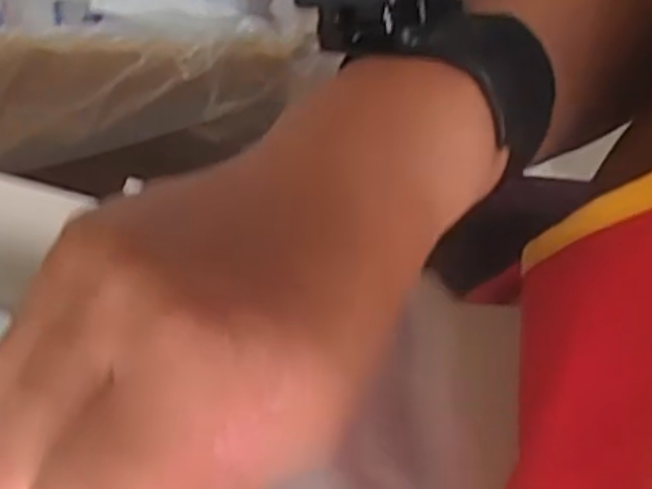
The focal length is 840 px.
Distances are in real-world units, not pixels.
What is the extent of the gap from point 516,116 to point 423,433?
10.0cm

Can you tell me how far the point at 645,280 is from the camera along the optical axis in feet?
0.697

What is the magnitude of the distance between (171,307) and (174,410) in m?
0.019

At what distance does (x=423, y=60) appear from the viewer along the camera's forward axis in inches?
9.59

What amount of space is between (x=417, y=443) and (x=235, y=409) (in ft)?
0.349

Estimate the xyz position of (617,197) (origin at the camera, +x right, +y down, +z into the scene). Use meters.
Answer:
(0.079, -0.013, 0.227)

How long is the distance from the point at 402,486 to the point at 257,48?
0.351m

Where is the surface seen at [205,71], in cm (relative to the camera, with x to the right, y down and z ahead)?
(-7.5, -10.8, 52.4)

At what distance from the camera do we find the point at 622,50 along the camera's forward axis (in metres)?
0.273

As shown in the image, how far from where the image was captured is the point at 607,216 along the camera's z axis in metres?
0.230

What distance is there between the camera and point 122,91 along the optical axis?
535 millimetres

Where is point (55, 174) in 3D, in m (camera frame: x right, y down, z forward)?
(-0.186, -0.048, 0.573)

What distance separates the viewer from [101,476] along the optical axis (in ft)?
0.488

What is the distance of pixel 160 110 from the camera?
0.542m

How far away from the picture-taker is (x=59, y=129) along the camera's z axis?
54.9 cm

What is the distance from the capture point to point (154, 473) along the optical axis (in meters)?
0.152
